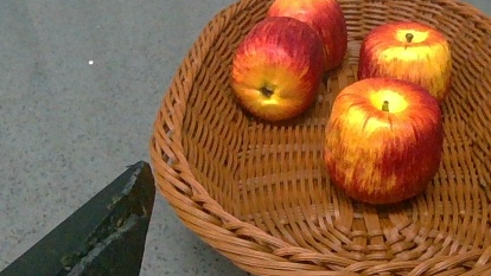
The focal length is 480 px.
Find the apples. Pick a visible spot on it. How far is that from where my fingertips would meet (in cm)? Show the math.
Where the fingertips would meet: pixel (343, 169), depth ~ 10.2 cm
Apples: pixel (384, 140), depth ~ 24.5 cm
Ahead = object depth - fingertip depth = 24.5 - 10.2 = 14.3 cm
Right of the fingertips ~ 3.4 cm
Down from the fingertips ~ 1.5 cm
Distance = sqrt(ahead**2 + right**2 + down**2) = sqrt(14.3**2 + 3.4**2 + 1.5**2) = 14.8 cm
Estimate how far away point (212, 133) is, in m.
0.304
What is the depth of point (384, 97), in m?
0.266
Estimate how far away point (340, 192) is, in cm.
29.0
